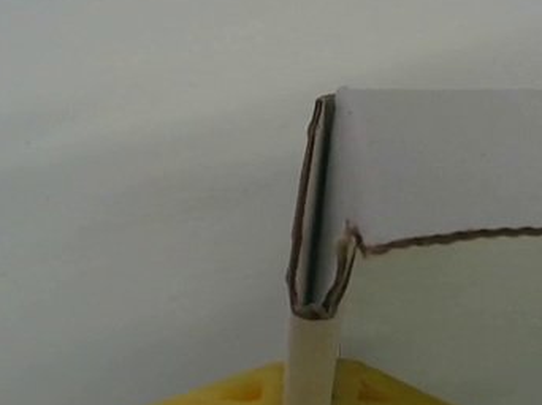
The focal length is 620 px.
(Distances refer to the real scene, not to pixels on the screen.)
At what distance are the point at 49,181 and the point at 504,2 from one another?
20.9cm

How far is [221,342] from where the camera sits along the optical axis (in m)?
0.189

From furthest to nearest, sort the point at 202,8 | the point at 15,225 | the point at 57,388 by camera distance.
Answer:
the point at 202,8
the point at 15,225
the point at 57,388

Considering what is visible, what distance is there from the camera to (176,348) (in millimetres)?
189

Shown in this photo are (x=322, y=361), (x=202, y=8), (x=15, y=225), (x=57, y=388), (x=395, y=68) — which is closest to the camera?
(x=322, y=361)

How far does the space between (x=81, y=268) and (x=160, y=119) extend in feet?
0.223

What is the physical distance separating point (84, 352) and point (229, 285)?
0.047 m

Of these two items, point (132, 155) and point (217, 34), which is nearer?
point (132, 155)

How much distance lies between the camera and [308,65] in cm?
25.7

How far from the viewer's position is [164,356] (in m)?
0.188

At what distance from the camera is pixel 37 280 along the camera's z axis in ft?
0.677

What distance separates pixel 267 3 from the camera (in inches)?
11.15

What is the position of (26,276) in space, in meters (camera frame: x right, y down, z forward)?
(-0.079, 0.024, 0.208)

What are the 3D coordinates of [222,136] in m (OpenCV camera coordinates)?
(-0.018, -0.025, 0.237)

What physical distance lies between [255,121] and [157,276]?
2.87 inches

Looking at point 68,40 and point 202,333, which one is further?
point 68,40

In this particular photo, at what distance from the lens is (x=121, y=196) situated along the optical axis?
0.224m

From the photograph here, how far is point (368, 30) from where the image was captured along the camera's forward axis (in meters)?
0.268

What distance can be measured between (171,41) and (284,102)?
6.4 centimetres

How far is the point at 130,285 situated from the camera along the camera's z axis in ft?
0.665

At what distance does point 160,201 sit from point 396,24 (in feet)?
0.431

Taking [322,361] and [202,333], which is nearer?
[322,361]

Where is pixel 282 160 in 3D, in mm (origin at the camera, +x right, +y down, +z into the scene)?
(5, -16, 228)
